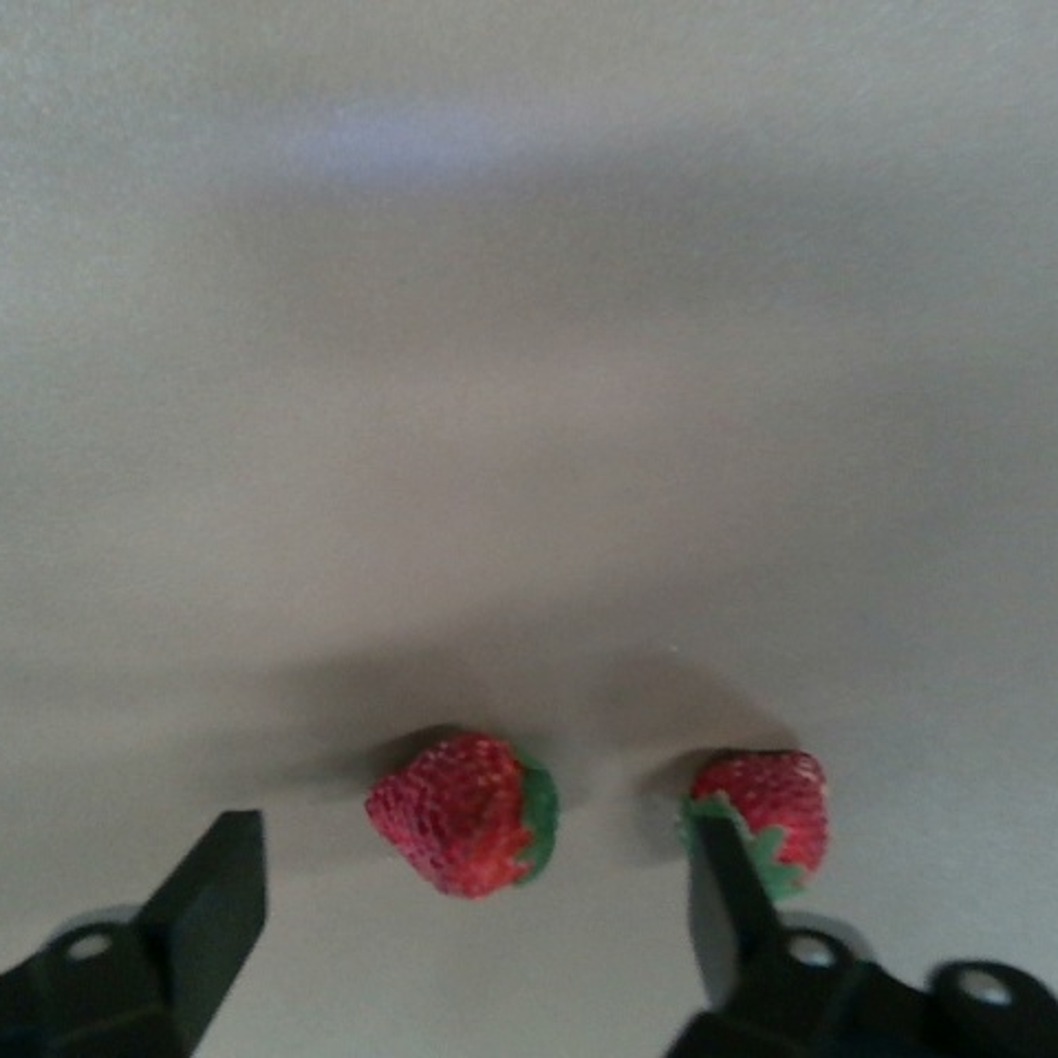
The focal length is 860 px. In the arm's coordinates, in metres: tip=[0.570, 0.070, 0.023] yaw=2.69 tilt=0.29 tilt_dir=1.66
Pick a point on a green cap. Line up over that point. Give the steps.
Green cap: pixel (541, 818)
Going straight down, the gripper lands at: (485, 842)
Gap right in the image ≈ 0.012 m
Gap up in the image ≈ 0.000 m
Image right, in the arm's axes = (cos(yaw), sin(yaw)) = (cos(2.69), sin(2.69)) = (-0.900, 0.436)
Image up, in the arm's axes = (-sin(yaw), cos(yaw)) = (-0.436, -0.900)
Move = gap right * image right + gap up * image up = 0.012 * (-0.900, 0.436) + 0.000 * (-0.436, -0.900) = (-0.011, 0.005) m
Target = tip + move = (0.570, 0.070) + (-0.011, 0.005) = (0.559, 0.075) m
Distance to move = sqrt((-0.011)^2 + 0.005^2) = 0.012 m
Lined up before moving (within 0.02 m)? 0.012 < 0.02, so yes
